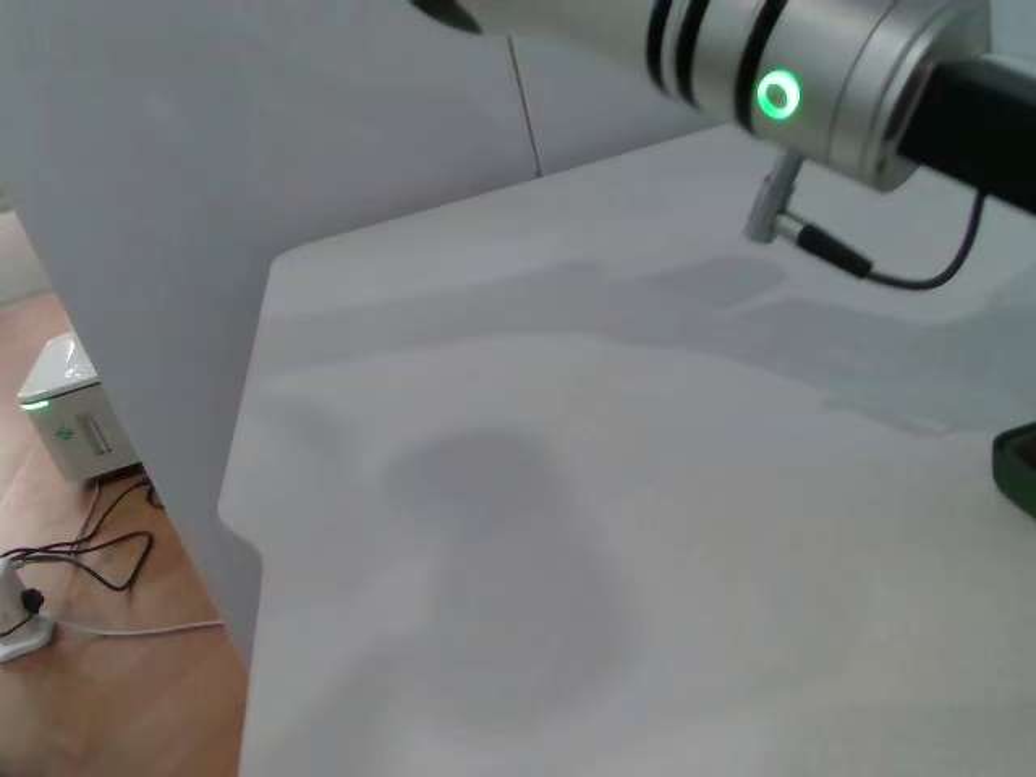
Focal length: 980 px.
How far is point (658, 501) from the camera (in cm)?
36.1
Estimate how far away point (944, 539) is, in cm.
31.5
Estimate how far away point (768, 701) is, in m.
0.271
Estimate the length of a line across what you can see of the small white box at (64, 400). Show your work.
Real size ~ 26.4 cm
Opposite edges: (40, 353), (101, 473)
Size in the image = sqrt((101 - 40)**2 + (473 - 353)**2) = 135 px
